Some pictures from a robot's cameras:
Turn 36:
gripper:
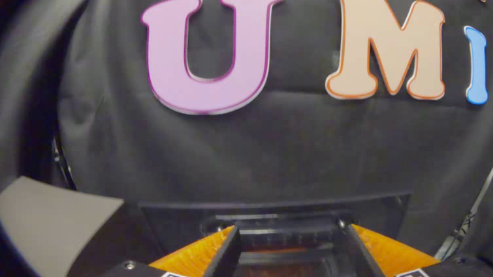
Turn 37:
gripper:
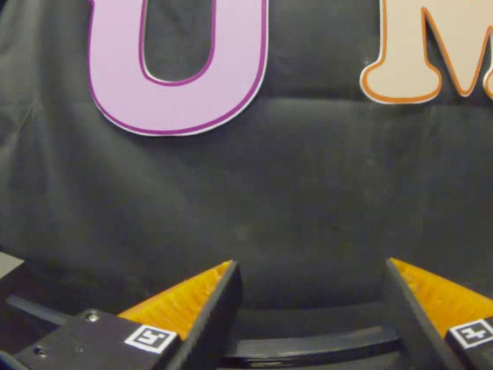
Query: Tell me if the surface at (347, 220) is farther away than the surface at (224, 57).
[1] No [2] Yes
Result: 2
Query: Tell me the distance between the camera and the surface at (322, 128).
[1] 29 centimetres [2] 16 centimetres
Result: 1
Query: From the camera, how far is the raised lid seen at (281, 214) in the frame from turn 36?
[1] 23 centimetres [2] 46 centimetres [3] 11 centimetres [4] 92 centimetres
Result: 1
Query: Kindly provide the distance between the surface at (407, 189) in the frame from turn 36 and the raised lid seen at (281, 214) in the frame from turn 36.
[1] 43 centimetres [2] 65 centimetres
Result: 1
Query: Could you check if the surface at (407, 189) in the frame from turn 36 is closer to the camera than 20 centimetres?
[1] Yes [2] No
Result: 2
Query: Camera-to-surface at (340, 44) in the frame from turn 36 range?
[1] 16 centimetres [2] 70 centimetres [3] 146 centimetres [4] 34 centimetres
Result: 4
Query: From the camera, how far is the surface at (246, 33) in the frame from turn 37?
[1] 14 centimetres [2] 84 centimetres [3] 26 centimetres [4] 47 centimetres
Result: 3
